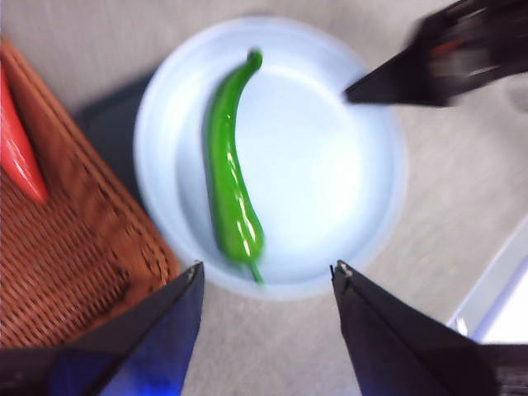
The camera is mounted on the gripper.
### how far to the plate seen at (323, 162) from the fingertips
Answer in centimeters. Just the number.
26.9

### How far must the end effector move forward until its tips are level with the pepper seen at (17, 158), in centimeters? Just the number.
20.5

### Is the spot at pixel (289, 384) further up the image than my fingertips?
no

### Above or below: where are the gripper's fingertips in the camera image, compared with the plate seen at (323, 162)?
below

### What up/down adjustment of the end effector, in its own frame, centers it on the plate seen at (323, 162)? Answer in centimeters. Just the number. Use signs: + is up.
-2.8

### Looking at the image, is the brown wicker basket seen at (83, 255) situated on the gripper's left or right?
left

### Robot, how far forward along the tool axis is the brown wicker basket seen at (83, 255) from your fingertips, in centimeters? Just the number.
18.3

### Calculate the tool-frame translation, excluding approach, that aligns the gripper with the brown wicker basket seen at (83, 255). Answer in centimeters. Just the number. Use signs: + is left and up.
[+16.2, -8.9]

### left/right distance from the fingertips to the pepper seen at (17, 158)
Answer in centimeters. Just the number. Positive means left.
+21.5

